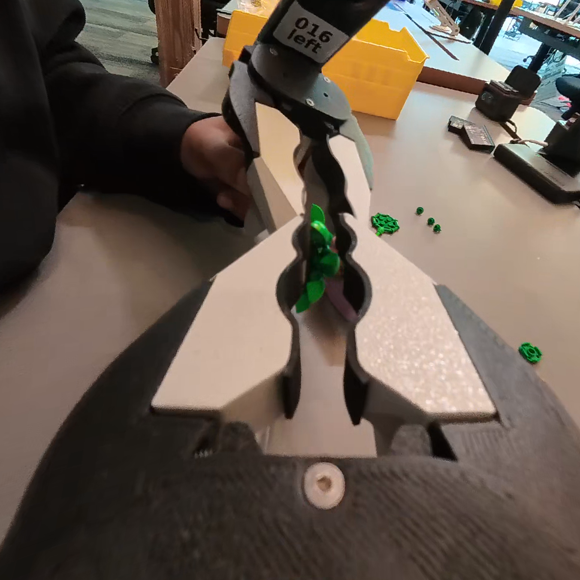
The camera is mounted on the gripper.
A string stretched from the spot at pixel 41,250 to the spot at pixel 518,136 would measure 73 centimetres.
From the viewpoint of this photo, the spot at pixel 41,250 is 25 centimetres away.
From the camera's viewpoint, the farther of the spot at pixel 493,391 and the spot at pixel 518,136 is the spot at pixel 518,136.
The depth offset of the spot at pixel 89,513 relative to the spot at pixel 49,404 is -14 centimetres.
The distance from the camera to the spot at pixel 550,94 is 269 centimetres.
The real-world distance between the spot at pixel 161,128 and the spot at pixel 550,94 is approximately 384 centimetres.
